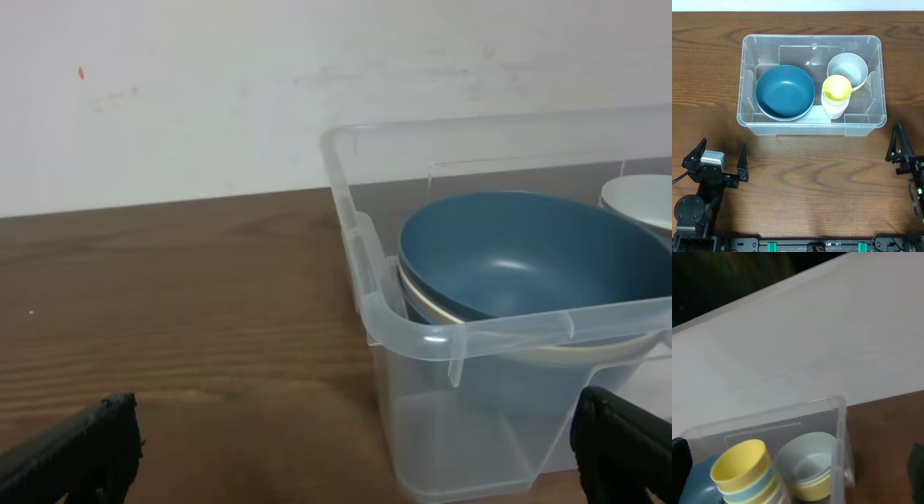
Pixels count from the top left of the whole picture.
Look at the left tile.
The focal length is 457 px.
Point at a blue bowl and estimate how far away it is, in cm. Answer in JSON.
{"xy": [532, 259], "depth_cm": 34.8}
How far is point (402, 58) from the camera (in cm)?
55.5
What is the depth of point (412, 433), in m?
0.22
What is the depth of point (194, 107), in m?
0.55
